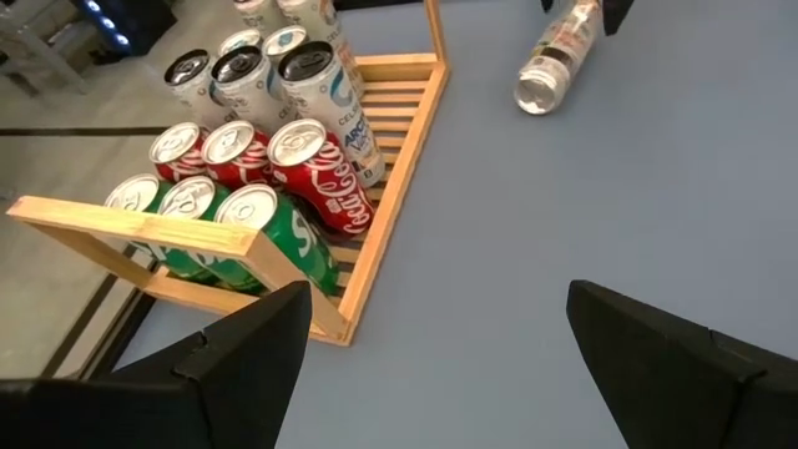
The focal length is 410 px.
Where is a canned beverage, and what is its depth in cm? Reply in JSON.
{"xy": [317, 85], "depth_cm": 33.3}
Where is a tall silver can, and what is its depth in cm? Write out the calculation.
Pixel: (546, 74)
Opposite edges: (537, 42), (580, 66)
Span in the image = √((580 − 537)² + (66 − 42)²) = 49 px
True span ≈ 5.1 cm
Depth = focal length × true span / span in the image = 410 × 5.1 / 49 = 42.7 cm
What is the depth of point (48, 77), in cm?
339.5
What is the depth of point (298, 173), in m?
0.322
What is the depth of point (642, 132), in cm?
41.1
